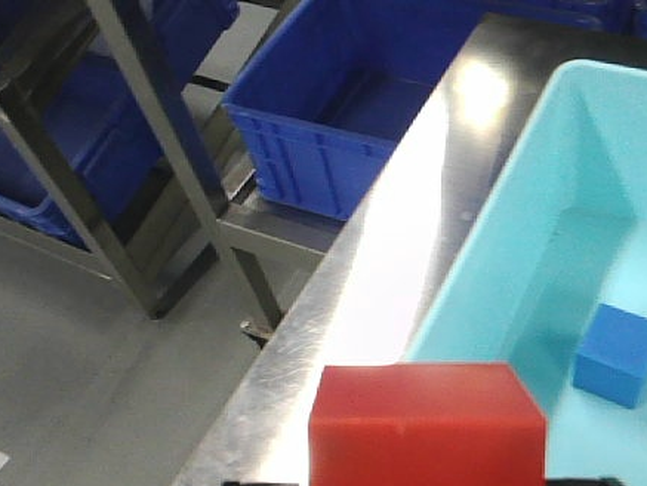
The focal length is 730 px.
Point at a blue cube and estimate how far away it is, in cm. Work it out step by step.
Position in the image: (621, 354)
Edge pixels: (600, 396), (632, 315)
Size in pixels = sqrt((632 - 600)^2 + (396 - 315)^2) = 87 px
True size ≈ 4.5 cm
Depth = focal length * true size / size in pixels = 730 * 4.5 / 87 = 37.8 cm
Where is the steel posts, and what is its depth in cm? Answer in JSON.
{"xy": [176, 148], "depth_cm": 89.4}
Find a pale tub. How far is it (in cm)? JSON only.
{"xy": [529, 222], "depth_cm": 39.9}
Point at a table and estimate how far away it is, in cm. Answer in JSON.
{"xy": [286, 402], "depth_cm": 39.1}
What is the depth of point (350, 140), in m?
0.866
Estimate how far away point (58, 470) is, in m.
1.197
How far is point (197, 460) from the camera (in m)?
0.376
